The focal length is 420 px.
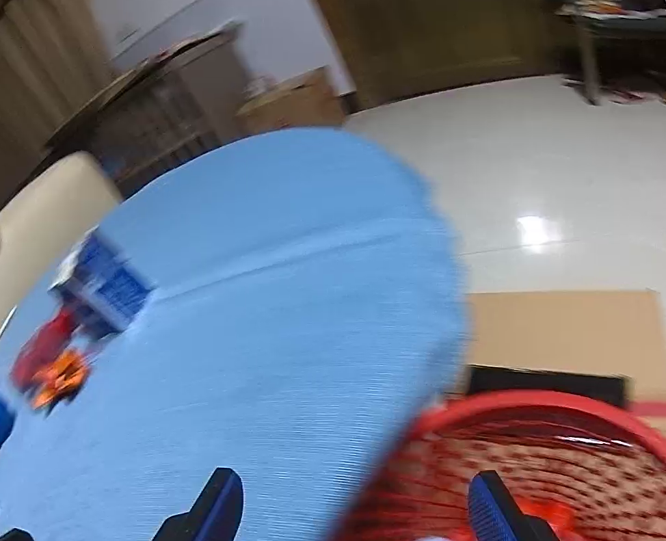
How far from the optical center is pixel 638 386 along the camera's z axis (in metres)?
0.302

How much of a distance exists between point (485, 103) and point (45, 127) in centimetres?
325.3

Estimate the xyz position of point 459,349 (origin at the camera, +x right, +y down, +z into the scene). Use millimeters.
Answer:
(77, 46, 244)

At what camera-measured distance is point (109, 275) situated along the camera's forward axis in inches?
14.40

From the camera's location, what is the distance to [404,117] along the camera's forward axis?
2.216 meters

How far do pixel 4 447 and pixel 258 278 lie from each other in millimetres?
369

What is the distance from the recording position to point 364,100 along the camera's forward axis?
2500 mm

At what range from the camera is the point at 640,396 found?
11.59 inches

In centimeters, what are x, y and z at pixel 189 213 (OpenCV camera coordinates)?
(-19.0, -8.2, 53.8)

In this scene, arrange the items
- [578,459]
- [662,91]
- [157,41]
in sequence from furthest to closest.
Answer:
[157,41], [662,91], [578,459]

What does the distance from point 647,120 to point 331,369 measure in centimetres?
197.4

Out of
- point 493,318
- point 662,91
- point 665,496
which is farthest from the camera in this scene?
point 662,91

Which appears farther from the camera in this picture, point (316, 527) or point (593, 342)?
point (593, 342)

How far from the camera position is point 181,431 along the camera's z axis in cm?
24.1

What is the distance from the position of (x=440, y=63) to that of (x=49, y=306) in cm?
239.7

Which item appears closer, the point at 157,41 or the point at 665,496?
the point at 665,496

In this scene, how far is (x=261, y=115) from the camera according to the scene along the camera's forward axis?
7.176 feet

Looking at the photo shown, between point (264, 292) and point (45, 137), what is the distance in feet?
12.061

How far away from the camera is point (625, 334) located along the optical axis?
34.3cm

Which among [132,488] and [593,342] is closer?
[132,488]

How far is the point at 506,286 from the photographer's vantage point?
1.042 m

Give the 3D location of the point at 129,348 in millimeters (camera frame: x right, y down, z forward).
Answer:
(-187, 63, 349)

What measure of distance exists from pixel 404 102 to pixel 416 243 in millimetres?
2404
